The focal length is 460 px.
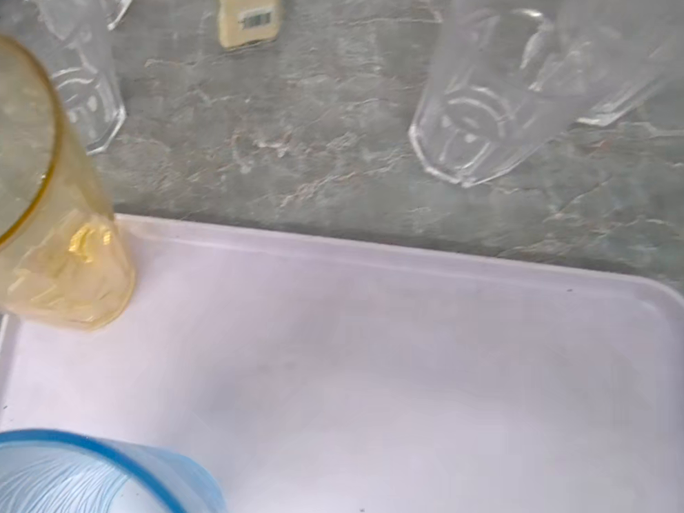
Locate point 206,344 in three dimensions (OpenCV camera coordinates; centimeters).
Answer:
(-7.8, 4.7, 25.5)

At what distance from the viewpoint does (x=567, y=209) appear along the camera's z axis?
322mm

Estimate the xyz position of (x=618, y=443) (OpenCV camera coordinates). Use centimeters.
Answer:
(13.9, 9.4, 28.0)

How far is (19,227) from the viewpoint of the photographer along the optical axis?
0.12 metres

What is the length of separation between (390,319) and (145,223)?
15.5cm

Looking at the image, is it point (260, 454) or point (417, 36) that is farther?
point (417, 36)

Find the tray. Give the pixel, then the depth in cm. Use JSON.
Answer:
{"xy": [468, 369], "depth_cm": 27.8}

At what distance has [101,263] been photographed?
0.19m

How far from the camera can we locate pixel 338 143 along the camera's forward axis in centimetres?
31.2

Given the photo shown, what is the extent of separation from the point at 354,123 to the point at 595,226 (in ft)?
0.49

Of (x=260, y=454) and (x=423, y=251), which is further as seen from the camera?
(x=423, y=251)

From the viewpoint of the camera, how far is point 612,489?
271 mm

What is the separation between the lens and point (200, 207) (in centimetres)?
28.3

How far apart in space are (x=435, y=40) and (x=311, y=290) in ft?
0.60

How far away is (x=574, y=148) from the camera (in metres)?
0.34

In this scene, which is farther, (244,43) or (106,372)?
(244,43)

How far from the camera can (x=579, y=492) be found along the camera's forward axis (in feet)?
0.88

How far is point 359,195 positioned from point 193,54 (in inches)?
5.70
